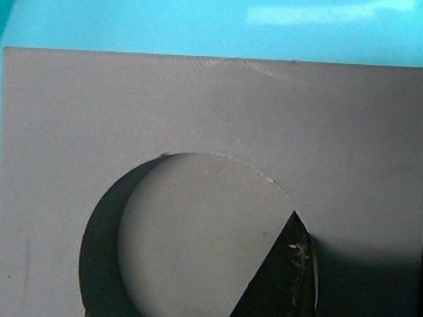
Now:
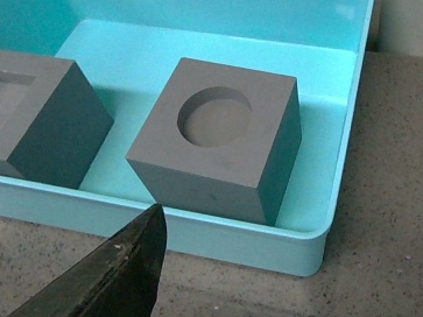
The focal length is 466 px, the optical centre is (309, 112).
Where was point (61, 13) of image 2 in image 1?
out of view
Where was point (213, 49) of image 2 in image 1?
[209, 8]
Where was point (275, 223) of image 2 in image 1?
hidden
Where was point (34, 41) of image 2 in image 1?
out of view
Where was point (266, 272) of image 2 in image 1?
out of view
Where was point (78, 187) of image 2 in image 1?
hidden
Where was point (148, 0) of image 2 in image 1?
out of view
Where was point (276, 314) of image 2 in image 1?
out of view
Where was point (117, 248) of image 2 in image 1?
on the gripper
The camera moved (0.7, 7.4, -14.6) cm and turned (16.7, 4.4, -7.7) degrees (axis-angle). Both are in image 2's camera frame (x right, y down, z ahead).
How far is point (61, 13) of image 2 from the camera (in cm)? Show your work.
Same point in image 1: out of view, so can't triangulate
Depth by eye ≈ 46.3 cm
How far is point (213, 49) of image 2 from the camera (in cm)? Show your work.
Same point in image 1: (209, 8)
Lens distortion: small
Corrected for the turn = (209, 8) rotated by (-16.7, -4.4, 7.7) degrees = (180, 130)
Shift in y = 130 - 49 = 81 px
Pixels from centre = 130 - 112 = 18 px
Depth = (focal length · move down - pixels from centre · move ahead) / shift = (466 · 7.4 - 18 · (-14.6)) / 81 = (3448.4 - (-262.8)) / 81 = 3711.2 / 81 = 45.8 cm
